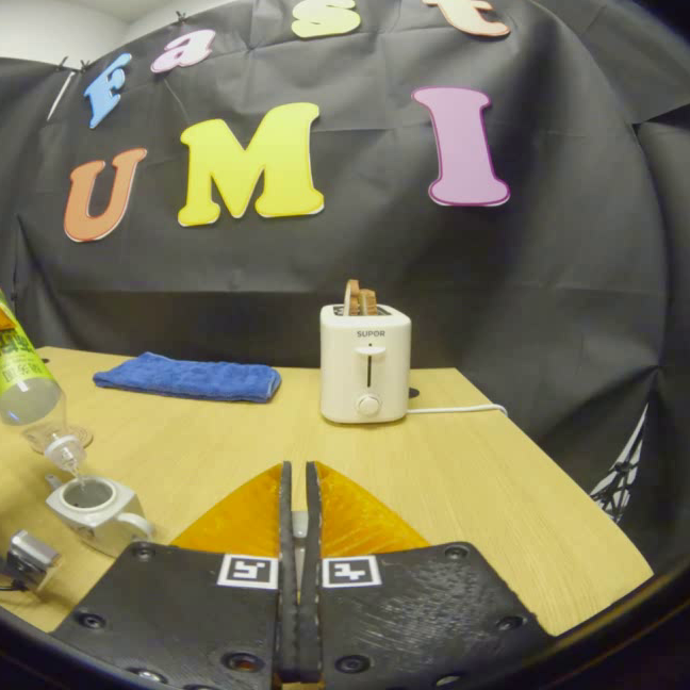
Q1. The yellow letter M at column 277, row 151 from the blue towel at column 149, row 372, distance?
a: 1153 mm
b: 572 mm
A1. b: 572 mm

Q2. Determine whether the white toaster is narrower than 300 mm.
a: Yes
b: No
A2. a: Yes

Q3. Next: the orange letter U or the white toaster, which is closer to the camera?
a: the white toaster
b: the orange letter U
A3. a: the white toaster

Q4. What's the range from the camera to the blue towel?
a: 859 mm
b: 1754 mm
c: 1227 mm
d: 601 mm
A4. d: 601 mm

